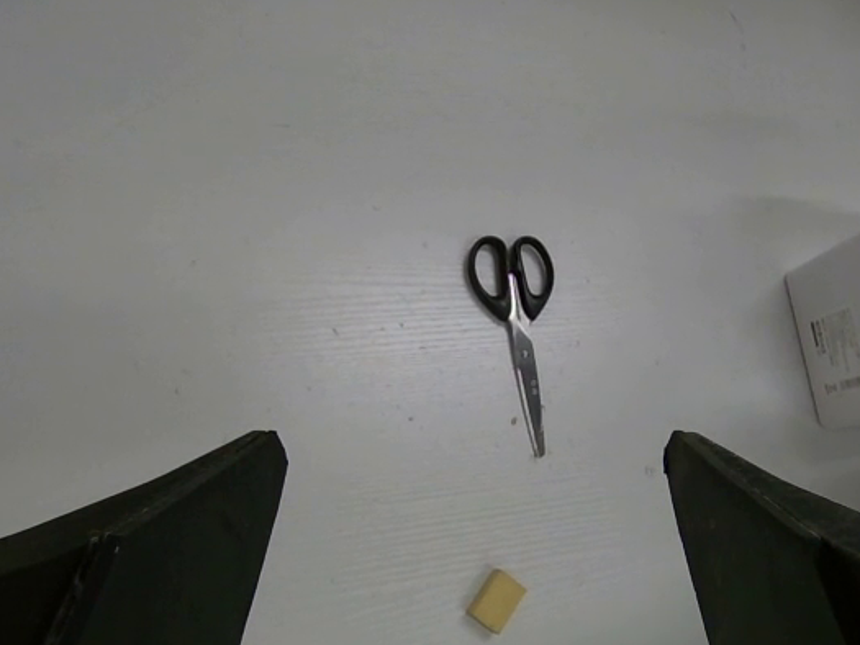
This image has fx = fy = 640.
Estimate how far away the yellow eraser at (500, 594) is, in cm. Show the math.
True span ≈ 3.4 cm
Opposite edges: (481, 624), (512, 576)
Span in the image = √((512 - 481)² + (624 - 576)²) = 57 px
Distance from the camera = focal length · true span / span in the image = 640 · 3.4 / 57 = 38.2 cm
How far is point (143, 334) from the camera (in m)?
0.366
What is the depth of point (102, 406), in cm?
34.9
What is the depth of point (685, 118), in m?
0.564
